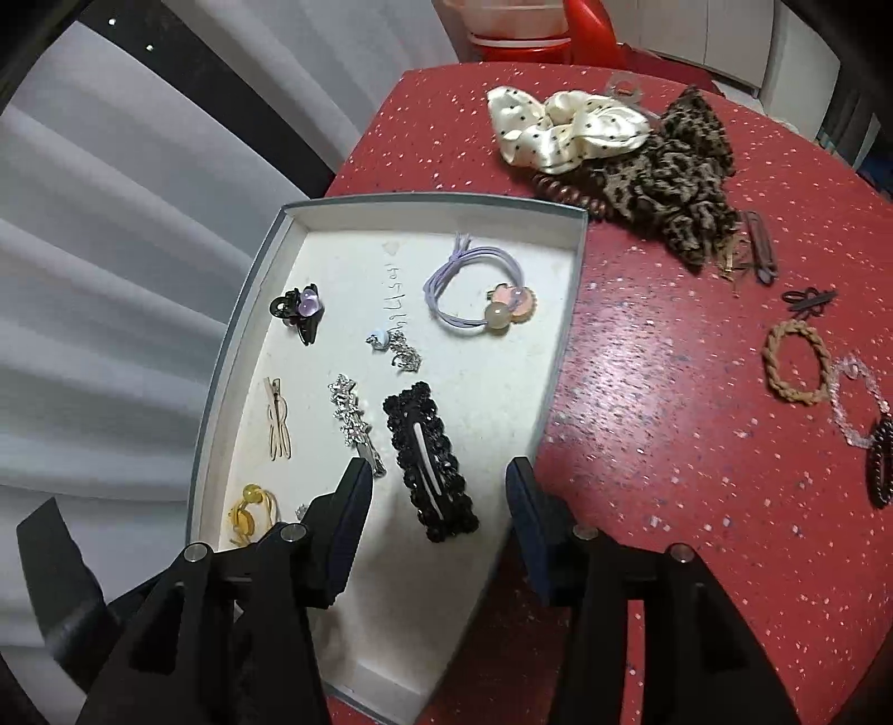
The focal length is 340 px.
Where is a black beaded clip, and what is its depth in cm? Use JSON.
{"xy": [441, 502], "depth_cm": 15.9}
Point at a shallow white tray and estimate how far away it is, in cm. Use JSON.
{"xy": [385, 643], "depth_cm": 16.0}
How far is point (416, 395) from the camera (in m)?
0.178
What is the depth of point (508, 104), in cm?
15.3
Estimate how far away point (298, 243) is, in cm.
23.9
